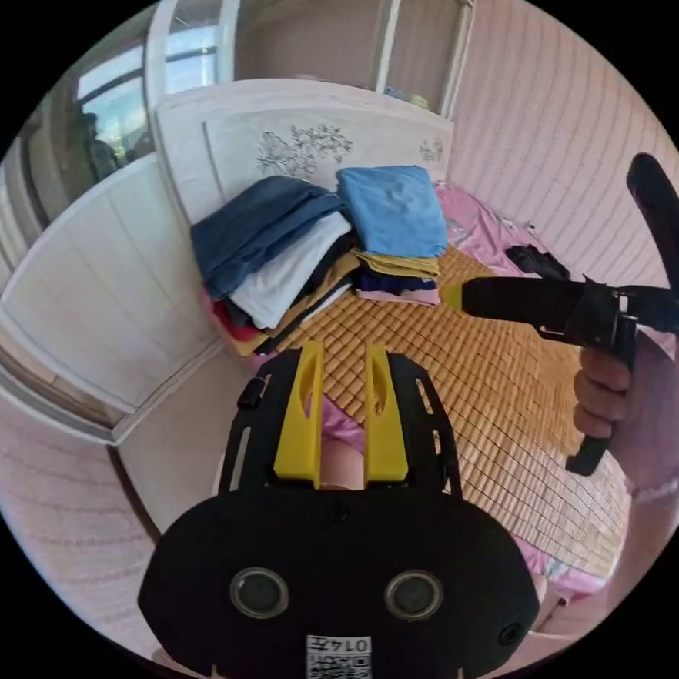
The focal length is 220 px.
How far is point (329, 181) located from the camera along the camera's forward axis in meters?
0.847

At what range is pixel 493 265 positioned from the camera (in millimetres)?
916

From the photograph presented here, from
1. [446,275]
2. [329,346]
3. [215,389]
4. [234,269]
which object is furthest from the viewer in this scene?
[215,389]

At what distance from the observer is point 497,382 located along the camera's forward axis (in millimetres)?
556

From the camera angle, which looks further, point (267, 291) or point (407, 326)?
point (407, 326)

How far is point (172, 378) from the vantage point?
110.6 centimetres

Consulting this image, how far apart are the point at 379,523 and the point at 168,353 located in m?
1.343

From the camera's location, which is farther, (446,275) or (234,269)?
(446,275)

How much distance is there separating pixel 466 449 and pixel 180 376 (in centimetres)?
148.5

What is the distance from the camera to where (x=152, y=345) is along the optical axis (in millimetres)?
860

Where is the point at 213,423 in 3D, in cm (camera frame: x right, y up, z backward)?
(-72.2, -47.7, -106.7)

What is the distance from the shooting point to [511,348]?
634mm

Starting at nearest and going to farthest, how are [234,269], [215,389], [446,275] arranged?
[234,269], [446,275], [215,389]

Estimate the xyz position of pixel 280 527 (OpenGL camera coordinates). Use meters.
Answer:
(-0.015, -0.048, -0.042)

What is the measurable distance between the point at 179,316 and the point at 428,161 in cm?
204.4

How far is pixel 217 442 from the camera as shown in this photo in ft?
3.341

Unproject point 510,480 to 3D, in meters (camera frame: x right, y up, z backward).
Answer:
(0.446, -0.371, -0.387)

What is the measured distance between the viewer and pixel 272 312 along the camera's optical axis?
16.63 inches

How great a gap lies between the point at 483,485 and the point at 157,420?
5.308 ft

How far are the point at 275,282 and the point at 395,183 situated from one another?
0.438m

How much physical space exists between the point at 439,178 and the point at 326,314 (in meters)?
2.024

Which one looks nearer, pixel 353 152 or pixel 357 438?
pixel 357 438

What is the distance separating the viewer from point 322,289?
1.695 ft
